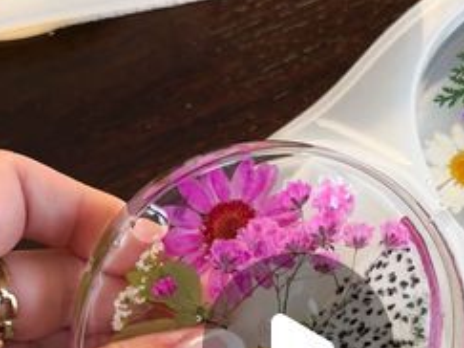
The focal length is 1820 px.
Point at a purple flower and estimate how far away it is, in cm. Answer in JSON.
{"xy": [222, 209], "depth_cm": 48.0}
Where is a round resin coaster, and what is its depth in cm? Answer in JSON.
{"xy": [281, 312], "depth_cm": 46.6}
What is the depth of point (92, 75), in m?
0.516
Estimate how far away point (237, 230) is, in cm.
47.7
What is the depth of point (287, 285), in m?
0.469
